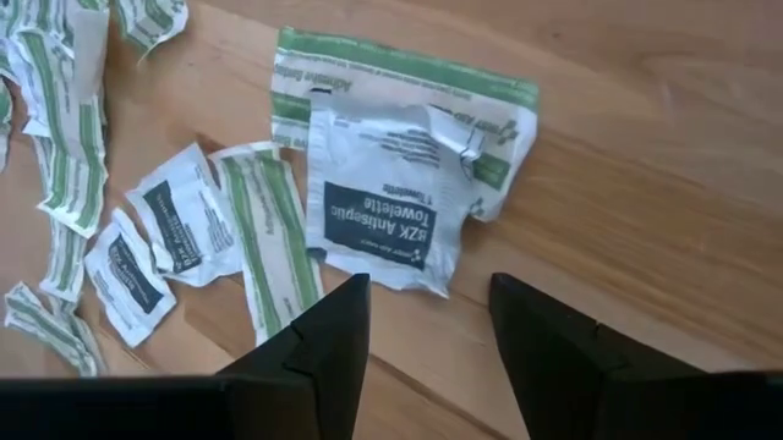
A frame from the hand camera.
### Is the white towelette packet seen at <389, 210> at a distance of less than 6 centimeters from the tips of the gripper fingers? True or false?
true

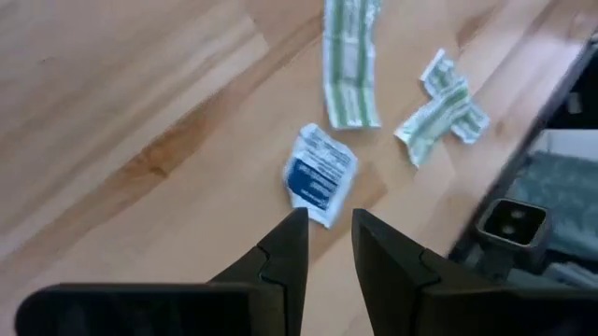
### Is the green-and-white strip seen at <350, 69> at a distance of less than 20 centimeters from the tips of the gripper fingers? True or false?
true

